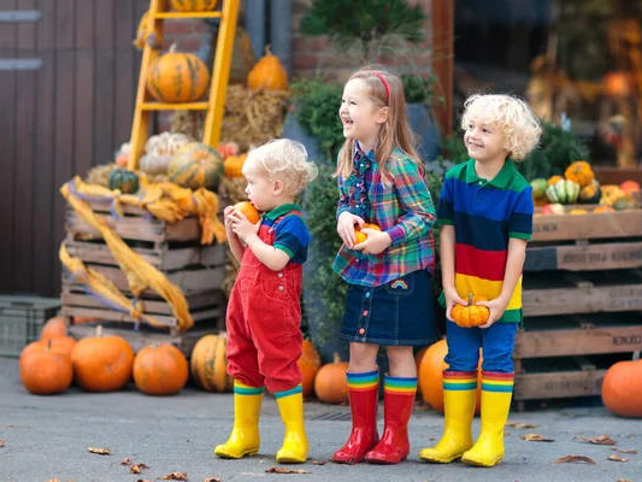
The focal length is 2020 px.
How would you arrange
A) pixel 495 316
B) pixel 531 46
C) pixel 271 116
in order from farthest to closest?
pixel 531 46
pixel 271 116
pixel 495 316

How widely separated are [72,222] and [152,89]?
1085 mm

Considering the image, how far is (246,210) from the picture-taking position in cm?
775

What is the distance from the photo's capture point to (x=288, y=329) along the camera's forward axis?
7.71 m

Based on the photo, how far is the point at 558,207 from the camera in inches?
417

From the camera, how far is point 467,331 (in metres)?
7.89

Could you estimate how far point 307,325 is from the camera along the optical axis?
444 inches

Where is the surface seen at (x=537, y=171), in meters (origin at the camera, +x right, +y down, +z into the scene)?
(1.27, -0.40, 11.83)

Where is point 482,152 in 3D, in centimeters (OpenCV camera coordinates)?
(61, -34, 766)

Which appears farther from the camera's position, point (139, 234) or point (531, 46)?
point (531, 46)

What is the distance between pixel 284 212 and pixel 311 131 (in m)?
3.65

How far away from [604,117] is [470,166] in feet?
39.6

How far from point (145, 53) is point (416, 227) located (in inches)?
201

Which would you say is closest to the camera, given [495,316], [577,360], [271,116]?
[495,316]

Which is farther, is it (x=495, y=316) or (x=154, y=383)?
(x=154, y=383)

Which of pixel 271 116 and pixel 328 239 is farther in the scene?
pixel 271 116

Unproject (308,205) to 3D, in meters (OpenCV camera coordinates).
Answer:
(-0.06, -0.19, 10.62)

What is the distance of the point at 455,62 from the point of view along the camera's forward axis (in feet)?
44.8

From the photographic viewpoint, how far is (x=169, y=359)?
10.7 meters

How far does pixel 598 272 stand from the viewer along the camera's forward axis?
1076 cm

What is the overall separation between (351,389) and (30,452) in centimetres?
133

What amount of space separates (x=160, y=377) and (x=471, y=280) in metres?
3.19

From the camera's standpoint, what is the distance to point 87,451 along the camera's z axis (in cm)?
822
